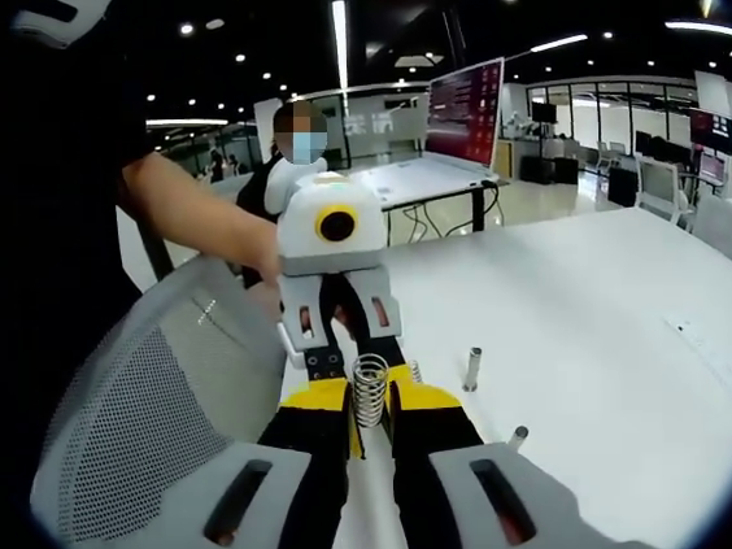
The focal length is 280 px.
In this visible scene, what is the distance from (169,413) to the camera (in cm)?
17.7

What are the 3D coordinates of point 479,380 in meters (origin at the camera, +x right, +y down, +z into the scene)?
(0.126, 0.119, 0.272)

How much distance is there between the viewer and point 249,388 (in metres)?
0.279

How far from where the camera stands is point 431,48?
3534 mm

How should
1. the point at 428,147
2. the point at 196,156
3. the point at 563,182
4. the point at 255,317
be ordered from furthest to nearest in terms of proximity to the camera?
the point at 196,156, the point at 563,182, the point at 428,147, the point at 255,317

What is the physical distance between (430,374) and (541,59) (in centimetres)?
603.0

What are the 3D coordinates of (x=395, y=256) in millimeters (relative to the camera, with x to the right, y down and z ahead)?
(62, -38, 581)

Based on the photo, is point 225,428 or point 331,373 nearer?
point 331,373

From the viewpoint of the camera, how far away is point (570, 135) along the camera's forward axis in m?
4.129

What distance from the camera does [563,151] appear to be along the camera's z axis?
3.991m

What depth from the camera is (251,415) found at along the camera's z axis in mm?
259

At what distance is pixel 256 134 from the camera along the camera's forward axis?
4842mm

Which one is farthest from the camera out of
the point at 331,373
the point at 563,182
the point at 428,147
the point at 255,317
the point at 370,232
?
the point at 563,182

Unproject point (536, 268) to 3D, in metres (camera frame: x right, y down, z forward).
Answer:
(0.320, -0.009, 0.447)

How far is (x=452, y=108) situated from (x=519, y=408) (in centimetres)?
63.2

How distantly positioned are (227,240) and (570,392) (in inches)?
15.86

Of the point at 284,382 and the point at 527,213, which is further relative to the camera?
the point at 527,213

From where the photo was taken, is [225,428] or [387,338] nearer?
[387,338]

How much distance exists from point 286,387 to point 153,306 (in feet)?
0.591

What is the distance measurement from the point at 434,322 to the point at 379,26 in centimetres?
439.8

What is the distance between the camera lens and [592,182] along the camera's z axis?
3.688 metres

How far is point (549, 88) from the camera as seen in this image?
13.021ft

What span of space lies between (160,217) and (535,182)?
215.99 inches
